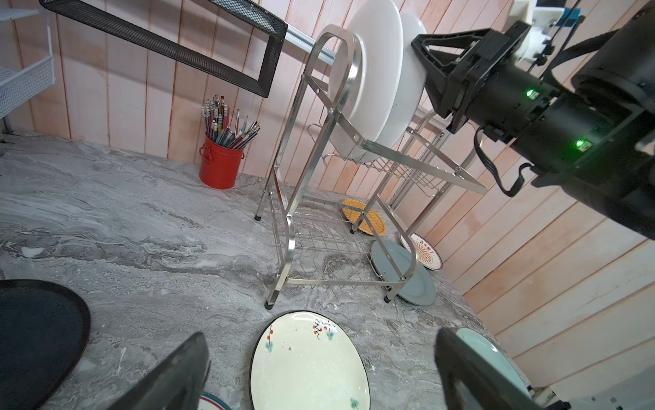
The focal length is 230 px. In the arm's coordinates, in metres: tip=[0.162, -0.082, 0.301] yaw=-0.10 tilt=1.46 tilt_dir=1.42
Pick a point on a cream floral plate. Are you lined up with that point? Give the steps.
Cream floral plate: pixel (308, 366)
Going straight down, the gripper lands: below the image
Offset right in the image ~ 0.111 m
Offset up in the image ~ 0.134 m
Image right, in the arm's axes = (cos(yaw), sin(yaw)) = (cos(-0.10), sin(-0.10)) = (0.995, -0.100)
Image up, in the arm's axes = (-sin(yaw), cos(yaw)) = (0.100, 0.995)
Move = offset right * image right + offset up * image up = 0.111 * (0.995, -0.100) + 0.134 * (0.100, 0.995) = (0.124, 0.122) m
Goal = tip + move = (0.162, -0.082) + (0.124, 0.122) = (0.286, 0.040) m
Distance to move = sqrt(0.124**2 + 0.122**2) = 0.174 m
Lined up (within 0.02 m)? 0.174 >= 0.02, so no
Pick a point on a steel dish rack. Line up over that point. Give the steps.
Steel dish rack: pixel (319, 46)
Going straight down, the gripper lands: below the image
Offset right in the image ~ -0.037 m
Offset up in the image ~ 0.407 m
Image right, in the arm's axes = (cos(yaw), sin(yaw)) = (cos(-0.10), sin(-0.10)) = (0.995, -0.100)
Image up, in the arm's axes = (-sin(yaw), cos(yaw)) = (0.100, 0.995)
Move = offset right * image right + offset up * image up = -0.037 * (0.995, -0.100) + 0.407 * (0.100, 0.995) = (0.004, 0.409) m
Goal = tip + move = (0.162, -0.082) + (0.004, 0.409) = (0.166, 0.327) m
Distance to move = sqrt(0.004**2 + 0.409**2) = 0.409 m
Lined up already (within 0.02 m)? 0.409 >= 0.02, so no
